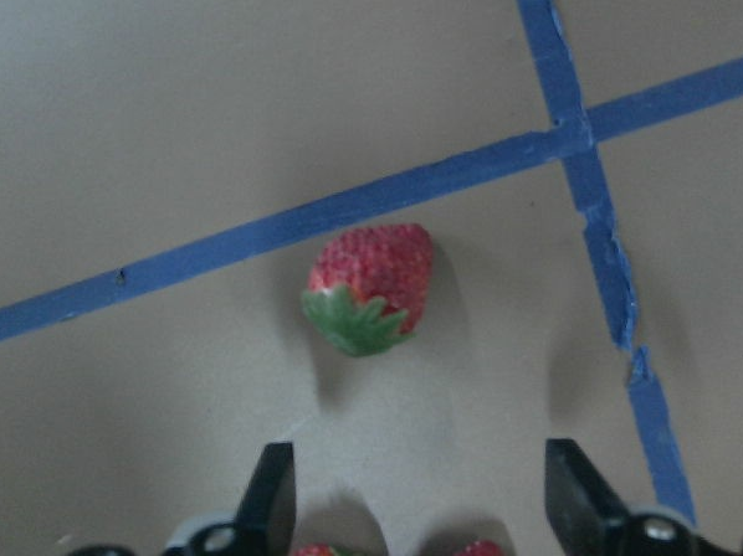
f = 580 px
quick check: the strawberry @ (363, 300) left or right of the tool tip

Left!

